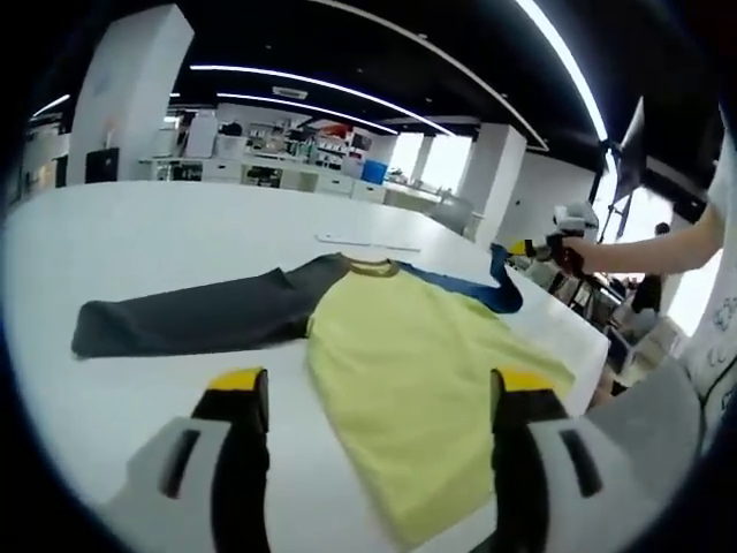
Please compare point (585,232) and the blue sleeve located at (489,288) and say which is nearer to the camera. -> Point (585,232).
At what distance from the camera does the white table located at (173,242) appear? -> I'd estimate 34.6 cm.
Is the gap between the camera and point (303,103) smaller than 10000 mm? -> Yep
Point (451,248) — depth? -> 82.8 cm from the camera.
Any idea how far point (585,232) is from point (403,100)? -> ~539.1 cm
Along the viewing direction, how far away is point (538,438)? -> I'd estimate 5.1 cm.
